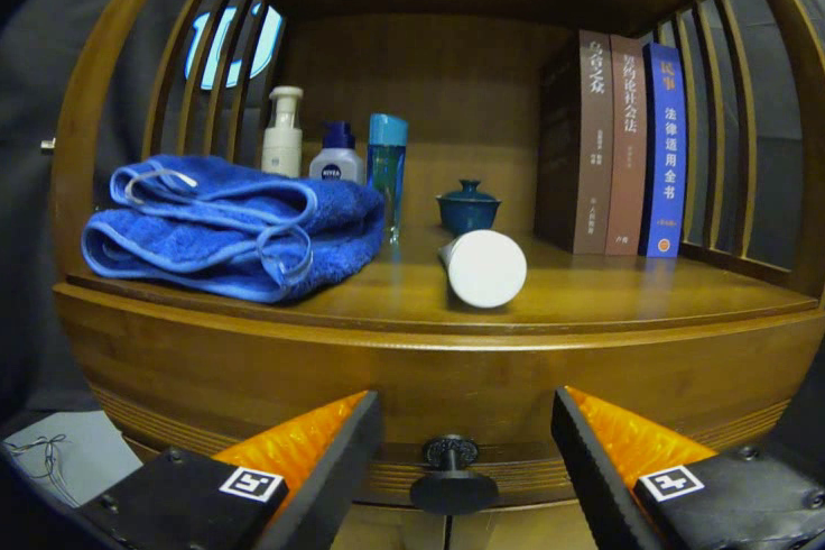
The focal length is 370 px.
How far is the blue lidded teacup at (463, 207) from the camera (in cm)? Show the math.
Actual size ≈ 6.2 cm
Endpoints: (440, 213), (496, 199)
Size in pixels = √((496 − 440)² + (213 − 199)²) = 58 px
Distance = focal length × actual size / size in pixels = 370 × 6.2 / 58 = 39.6 cm
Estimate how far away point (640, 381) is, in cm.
14.4
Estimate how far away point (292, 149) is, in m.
0.341
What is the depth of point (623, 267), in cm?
28.5
